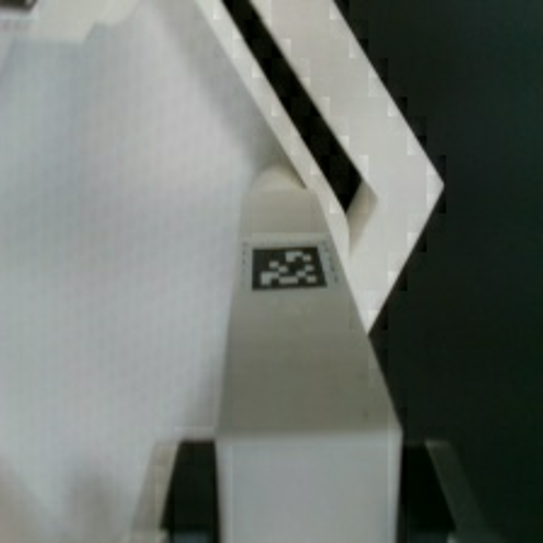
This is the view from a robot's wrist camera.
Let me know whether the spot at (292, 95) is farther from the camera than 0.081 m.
yes
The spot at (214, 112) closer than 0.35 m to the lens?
yes
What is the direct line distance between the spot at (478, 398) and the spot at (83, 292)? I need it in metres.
0.211 m
